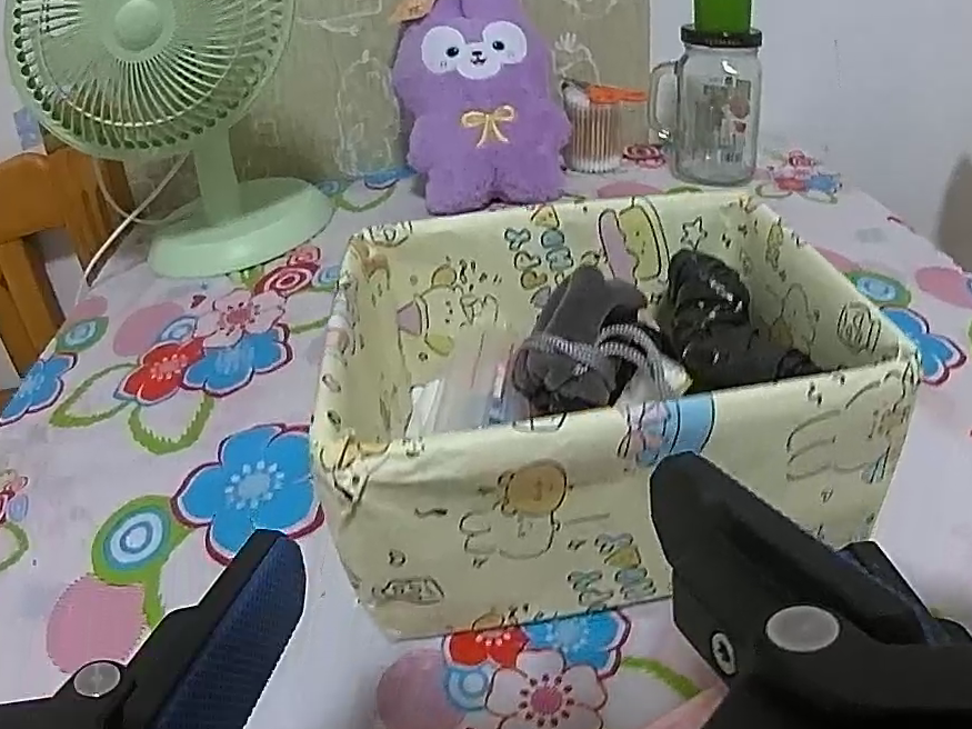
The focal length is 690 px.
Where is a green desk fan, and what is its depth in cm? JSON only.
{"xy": [149, 20], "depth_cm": 34.3}
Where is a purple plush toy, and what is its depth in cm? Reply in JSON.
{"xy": [470, 71], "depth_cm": 53.4}
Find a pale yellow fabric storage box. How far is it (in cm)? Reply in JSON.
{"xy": [507, 522], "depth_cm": 20.1}
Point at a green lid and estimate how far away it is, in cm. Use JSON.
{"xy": [722, 0], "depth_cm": 51.3}
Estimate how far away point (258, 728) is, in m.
0.201
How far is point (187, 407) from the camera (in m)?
0.356
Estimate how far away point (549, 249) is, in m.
0.316
